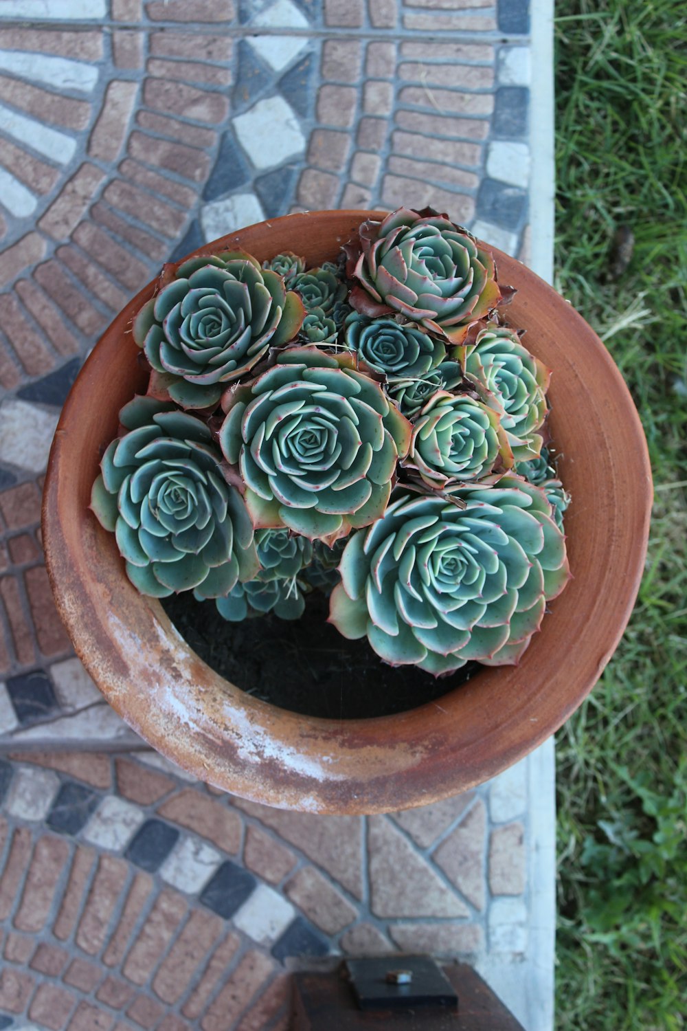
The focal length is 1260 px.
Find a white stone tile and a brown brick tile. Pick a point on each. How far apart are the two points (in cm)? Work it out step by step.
White stone tile: pixel (270, 132), depth ≈ 101.6 cm
Brown brick tile: pixel (466, 855), depth ≈ 98.6 cm
Offset across the image ≈ 59.7 cm
Depth offset = 101.6 − 98.6 = 3.0 cm
Straight-line distance = √(offset across the image² + depth offset²) = √(59.7² + 3.0²) = 59.8 cm
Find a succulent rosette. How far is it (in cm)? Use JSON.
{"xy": [453, 577], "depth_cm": 69.3}
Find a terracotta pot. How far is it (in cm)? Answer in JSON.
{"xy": [373, 744], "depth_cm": 77.1}
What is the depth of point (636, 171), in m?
1.12
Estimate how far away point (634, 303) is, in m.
1.12
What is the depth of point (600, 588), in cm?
78.0
